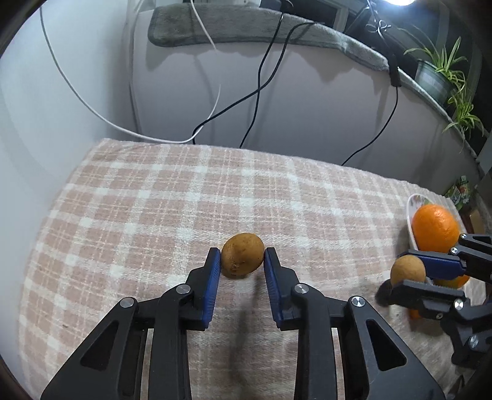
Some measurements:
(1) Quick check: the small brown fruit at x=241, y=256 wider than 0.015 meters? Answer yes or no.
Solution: yes
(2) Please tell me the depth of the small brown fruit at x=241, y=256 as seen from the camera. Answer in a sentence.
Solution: From where the picture was taken, the small brown fruit at x=241, y=256 is about 0.113 meters away.
